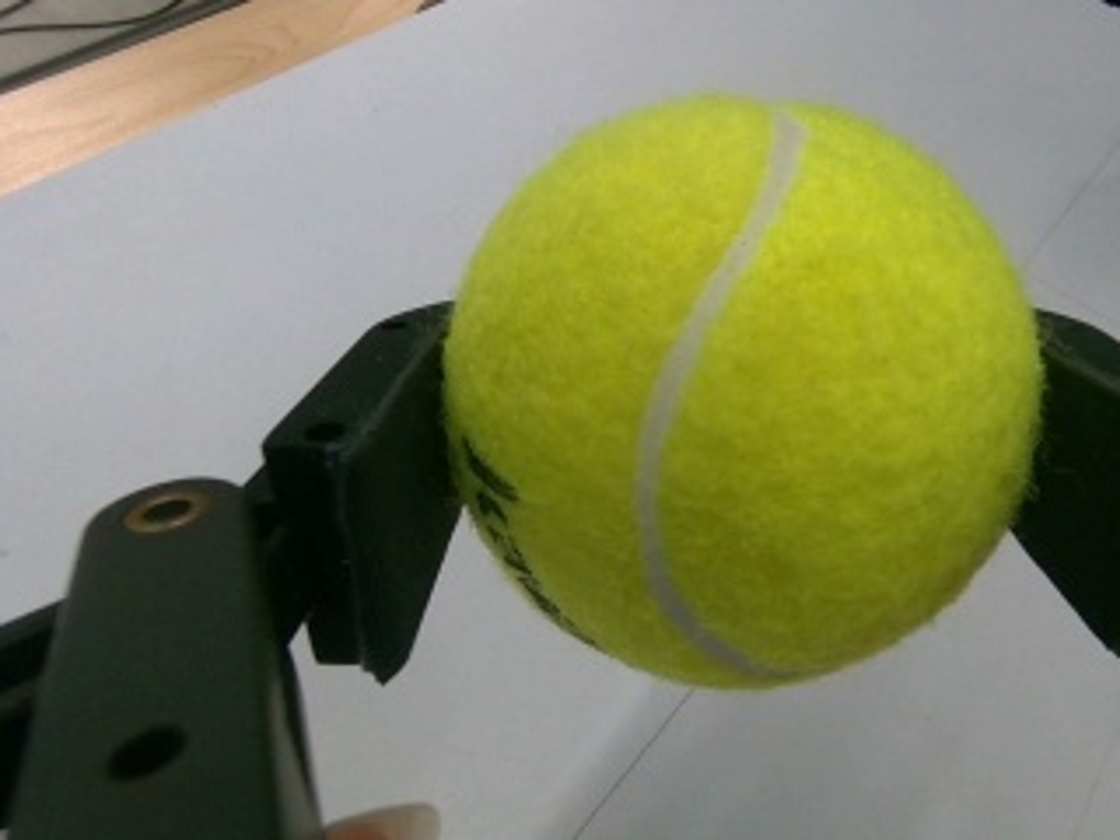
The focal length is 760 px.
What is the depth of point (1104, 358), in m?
0.087
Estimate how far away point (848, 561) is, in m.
0.061
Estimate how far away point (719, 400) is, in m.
0.057
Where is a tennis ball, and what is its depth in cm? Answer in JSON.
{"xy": [743, 362], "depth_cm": 5.6}
